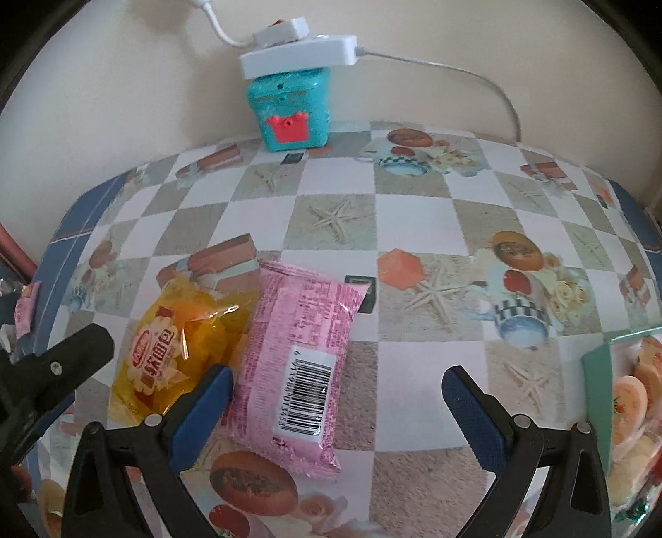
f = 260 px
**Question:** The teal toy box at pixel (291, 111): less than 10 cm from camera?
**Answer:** No

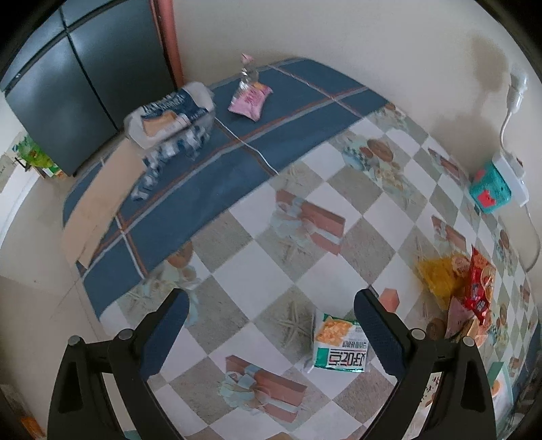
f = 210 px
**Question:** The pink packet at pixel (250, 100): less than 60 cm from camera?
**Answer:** Yes

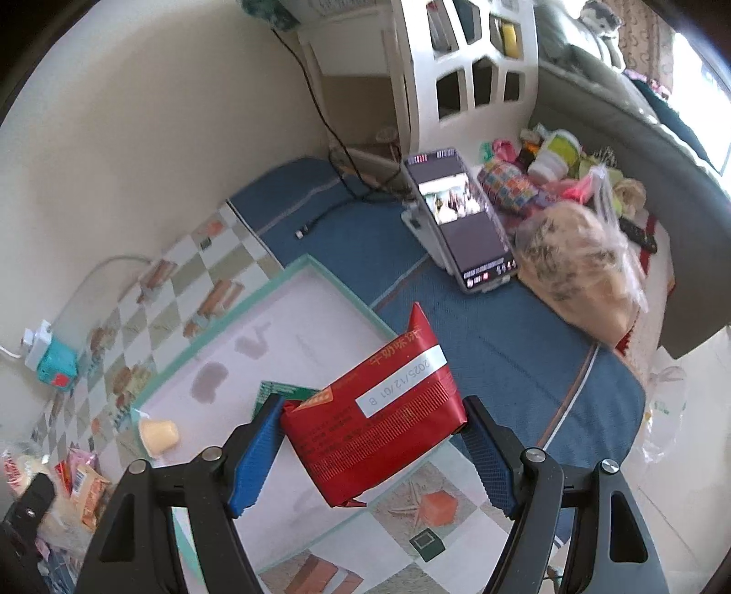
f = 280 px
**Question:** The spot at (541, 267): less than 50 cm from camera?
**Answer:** Yes

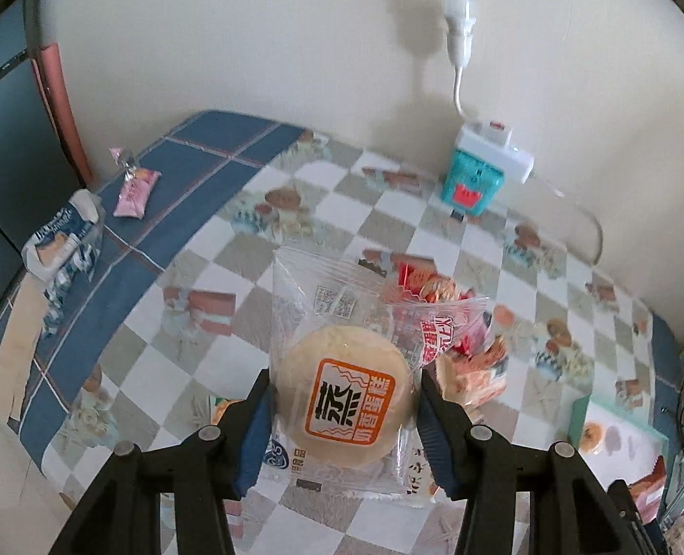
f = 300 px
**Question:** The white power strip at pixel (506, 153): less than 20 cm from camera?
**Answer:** No

